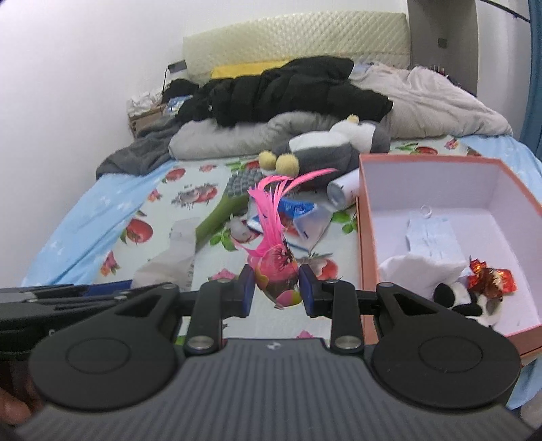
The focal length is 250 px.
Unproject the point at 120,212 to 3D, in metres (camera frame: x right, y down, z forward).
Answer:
(-0.434, 0.001, 0.613)

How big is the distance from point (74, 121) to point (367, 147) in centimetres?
168.7

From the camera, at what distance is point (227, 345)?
6.1cm

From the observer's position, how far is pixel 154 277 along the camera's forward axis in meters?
0.172

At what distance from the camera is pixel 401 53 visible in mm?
1533

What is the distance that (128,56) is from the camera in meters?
1.454

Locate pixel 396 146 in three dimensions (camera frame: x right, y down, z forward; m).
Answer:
(0.357, -0.193, 0.662)

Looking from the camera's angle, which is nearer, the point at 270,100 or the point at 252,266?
the point at 252,266

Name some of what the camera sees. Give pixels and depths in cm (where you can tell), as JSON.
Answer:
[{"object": "red wrapper", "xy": [491, 276]}, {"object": "orange box", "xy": [364, 237]}, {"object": "white cloth", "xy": [420, 268], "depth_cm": 23.4}, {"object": "panda plush", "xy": [457, 299], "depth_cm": 22.9}, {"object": "pink feathered bird toy", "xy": [276, 261], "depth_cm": 14.5}]

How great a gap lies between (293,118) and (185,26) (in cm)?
176.2

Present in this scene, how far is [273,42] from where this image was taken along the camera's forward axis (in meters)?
1.625

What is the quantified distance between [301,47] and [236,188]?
1.658 m

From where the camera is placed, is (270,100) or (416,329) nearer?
(416,329)

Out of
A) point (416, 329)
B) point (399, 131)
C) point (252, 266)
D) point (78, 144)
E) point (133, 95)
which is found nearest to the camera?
point (416, 329)

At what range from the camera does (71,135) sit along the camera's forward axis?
1.162m

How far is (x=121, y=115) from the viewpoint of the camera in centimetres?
155.7

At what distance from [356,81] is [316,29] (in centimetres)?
98.2

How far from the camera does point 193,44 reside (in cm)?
165.3
